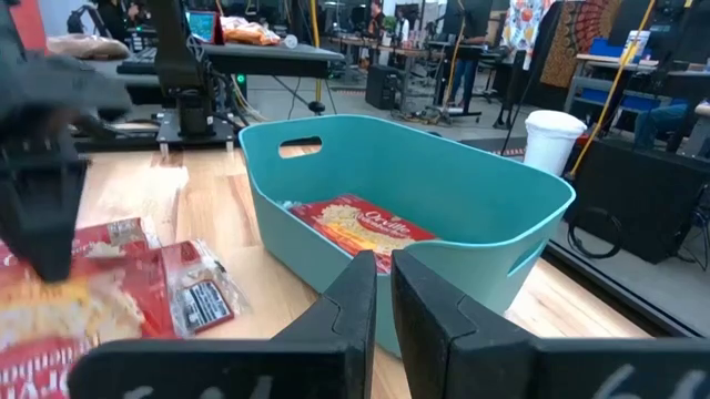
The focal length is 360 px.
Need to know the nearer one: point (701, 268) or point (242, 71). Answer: Point (242, 71)
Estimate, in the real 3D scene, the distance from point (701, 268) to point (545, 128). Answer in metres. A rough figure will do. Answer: 1.1 m
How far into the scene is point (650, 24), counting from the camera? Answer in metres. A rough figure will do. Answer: 2.2 m
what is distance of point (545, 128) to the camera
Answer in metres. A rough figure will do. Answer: 2.3 m
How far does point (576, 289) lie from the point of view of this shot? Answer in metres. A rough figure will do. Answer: 0.4 m
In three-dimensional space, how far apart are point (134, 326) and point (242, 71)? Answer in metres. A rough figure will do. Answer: 0.8 m
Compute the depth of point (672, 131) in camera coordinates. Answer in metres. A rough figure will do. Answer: 2.1 m
